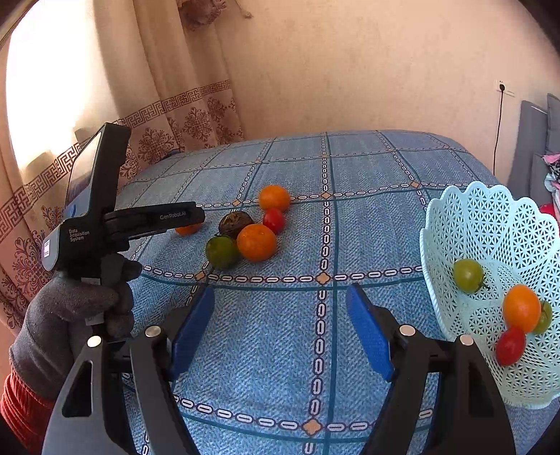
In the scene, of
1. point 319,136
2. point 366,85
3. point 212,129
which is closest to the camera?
point 319,136

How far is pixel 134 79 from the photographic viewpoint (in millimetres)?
445

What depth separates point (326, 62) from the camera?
32.01 inches

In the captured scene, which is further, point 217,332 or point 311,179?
point 311,179

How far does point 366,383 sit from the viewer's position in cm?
11.9

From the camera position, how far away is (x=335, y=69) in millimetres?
826

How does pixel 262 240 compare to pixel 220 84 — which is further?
pixel 220 84

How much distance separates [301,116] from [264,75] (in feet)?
0.96

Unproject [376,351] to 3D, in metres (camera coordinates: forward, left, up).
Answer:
(0.073, -0.039, -0.049)

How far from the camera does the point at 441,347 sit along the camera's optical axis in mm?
62

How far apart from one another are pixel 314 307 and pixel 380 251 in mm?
87

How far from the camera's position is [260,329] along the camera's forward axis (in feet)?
0.55

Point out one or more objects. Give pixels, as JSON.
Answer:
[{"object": "green fruit", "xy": [468, 275]}]

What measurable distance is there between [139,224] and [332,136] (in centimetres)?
44.7

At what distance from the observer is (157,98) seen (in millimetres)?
529

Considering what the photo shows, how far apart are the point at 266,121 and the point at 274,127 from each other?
58 mm

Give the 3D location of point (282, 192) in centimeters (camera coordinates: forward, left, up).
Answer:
(27.0, -0.3, 4.3)

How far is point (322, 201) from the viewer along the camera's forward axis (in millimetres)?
282
